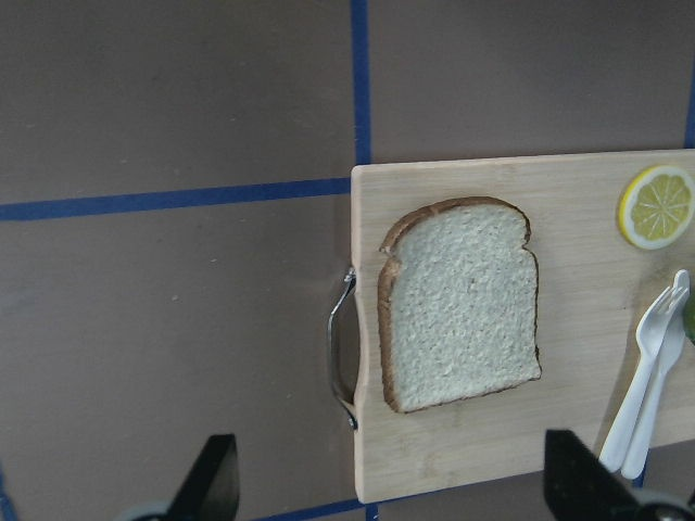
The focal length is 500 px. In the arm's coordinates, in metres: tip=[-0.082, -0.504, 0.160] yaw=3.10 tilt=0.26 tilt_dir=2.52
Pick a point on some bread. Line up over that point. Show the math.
Bread: pixel (459, 274)
Spot straight below the gripper: (311, 292)
Gap right in the image ≈ 0.089 m
Gap up in the image ≈ 0.014 m
Image right, in the arm's axes = (cos(yaw), sin(yaw)) = (cos(3.10), sin(3.10)) = (-0.999, 0.042)
Image up, in the arm's axes = (-sin(yaw), cos(yaw)) = (-0.042, -0.999)
Move = gap right × image right + gap up × image up = 0.089 × (-0.999, 0.042) + 0.014 × (-0.042, -0.999) = (-0.089, -0.010) m
Goal = tip + move = (-0.082, -0.504) + (-0.089, -0.010) = (-0.171, -0.514) m
Length of the move = √((-0.089)² + (-0.010)²) = 0.090 m
Lined up before the move (within 0.02 m)? 0.090 ≥ 0.02, so no
